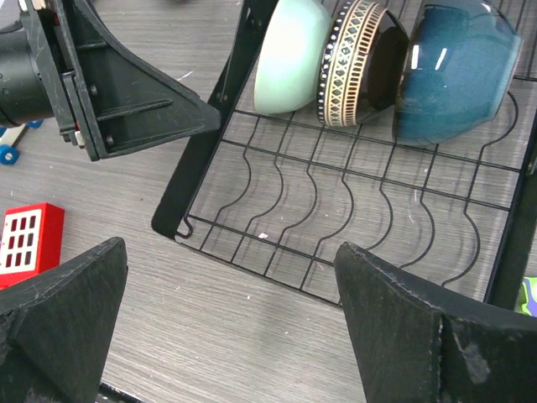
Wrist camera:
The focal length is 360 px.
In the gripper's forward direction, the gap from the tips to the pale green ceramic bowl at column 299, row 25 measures 0.22m.
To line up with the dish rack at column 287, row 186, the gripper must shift right.
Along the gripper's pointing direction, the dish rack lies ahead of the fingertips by 0.18m.
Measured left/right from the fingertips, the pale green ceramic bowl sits 0.06m to the right.
